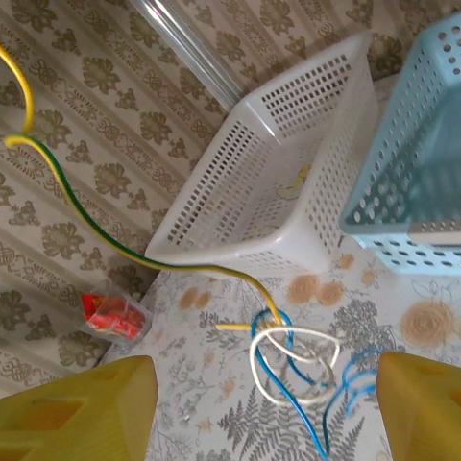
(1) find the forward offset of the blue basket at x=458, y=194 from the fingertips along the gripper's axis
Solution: 26.2 centimetres.
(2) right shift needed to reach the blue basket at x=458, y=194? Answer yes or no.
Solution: Yes.
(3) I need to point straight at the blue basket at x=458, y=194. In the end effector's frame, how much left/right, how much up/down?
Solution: Right by 18.6 centimetres, then down by 4.7 centimetres.
